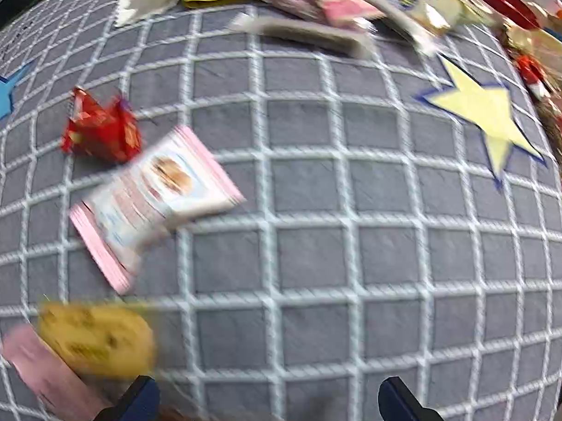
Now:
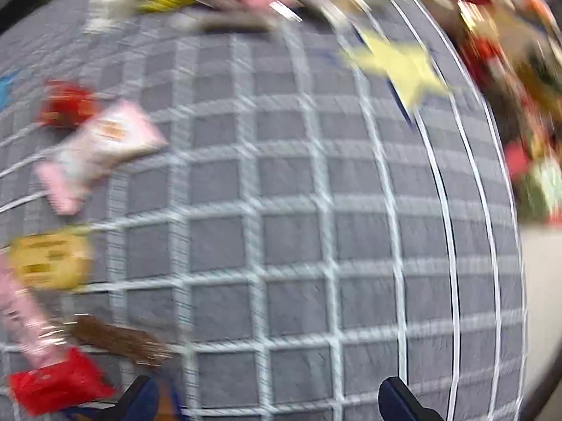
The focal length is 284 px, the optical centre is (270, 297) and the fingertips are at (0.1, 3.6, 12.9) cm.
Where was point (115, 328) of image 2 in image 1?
[197, 419]
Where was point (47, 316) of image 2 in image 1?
[102, 402]
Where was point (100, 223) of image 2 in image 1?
[169, 299]
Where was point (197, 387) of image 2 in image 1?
out of view
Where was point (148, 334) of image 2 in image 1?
out of view
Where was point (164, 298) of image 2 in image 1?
[258, 393]
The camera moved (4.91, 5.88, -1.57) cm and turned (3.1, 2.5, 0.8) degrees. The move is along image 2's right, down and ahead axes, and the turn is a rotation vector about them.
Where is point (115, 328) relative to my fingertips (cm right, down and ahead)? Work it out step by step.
In image 1: (197, 419)
Lens distortion: too large to triangulate
Depth by eye ~ 15.7 cm
Right of the camera ~ -9.6 cm
Down from the camera ~ 1.9 cm
Offset = (right, down, depth) - fingertips = (-9.6, 1.9, 15.7) - (0.1, 3.6, 12.9) = (-9.7, -1.7, 2.8) cm
Would the fingertips close on that exact spot? no
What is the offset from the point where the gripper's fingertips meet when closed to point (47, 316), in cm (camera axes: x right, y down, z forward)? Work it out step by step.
In image 1: (102, 402)
Lens distortion: too large to triangulate
Depth by eye ~ 15.3 cm
Right of the camera ~ -15.6 cm
Down from the camera ~ 1.3 cm
Offset = (right, down, depth) - fingertips = (-15.6, 1.3, 15.3) - (0.1, 3.6, 12.9) = (-15.7, -2.3, 2.4) cm
Would the fingertips close on that exact spot? no
